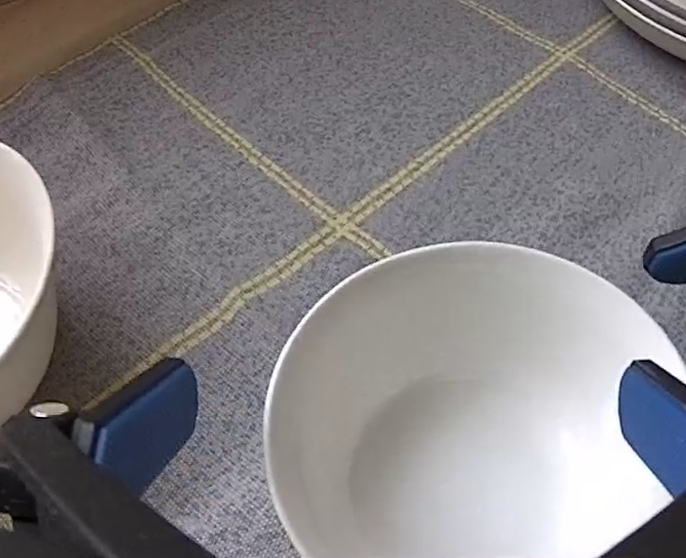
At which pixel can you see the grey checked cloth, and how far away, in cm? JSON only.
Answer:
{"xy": [418, 89], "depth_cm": 30.9}

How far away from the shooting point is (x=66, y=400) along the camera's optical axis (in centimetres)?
22.3

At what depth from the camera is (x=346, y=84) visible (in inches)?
12.20

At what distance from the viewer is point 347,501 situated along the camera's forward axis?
19.7 centimetres

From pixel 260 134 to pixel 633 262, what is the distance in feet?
0.51

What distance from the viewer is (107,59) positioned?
31.9cm

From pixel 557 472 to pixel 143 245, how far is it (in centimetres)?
16.1

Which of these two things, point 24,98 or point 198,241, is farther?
point 24,98

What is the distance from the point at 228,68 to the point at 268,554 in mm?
213

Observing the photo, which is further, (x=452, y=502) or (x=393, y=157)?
(x=393, y=157)

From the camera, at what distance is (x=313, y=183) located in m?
0.28

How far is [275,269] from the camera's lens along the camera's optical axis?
0.25 metres

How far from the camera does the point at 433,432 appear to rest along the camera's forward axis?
0.21 metres

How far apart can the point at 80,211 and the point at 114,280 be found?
0.121 ft

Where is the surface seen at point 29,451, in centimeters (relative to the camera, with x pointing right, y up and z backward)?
(-4.3, -2.4, -9.0)

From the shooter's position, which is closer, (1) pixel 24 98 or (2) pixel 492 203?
(2) pixel 492 203

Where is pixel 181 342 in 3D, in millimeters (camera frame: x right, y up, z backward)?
(-54, -22, -237)

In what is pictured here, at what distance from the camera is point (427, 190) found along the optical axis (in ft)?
0.91
